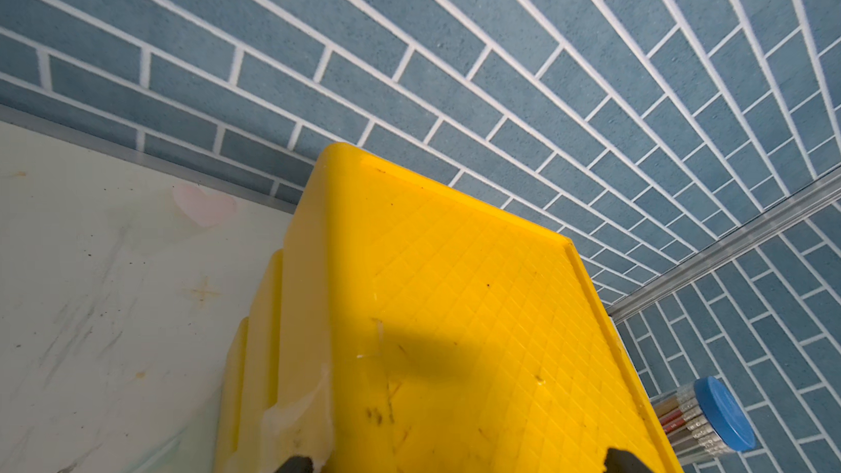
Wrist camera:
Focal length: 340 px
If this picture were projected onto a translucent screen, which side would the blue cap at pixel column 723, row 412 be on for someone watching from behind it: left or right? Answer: left
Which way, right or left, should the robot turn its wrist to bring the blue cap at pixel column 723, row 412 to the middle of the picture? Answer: right
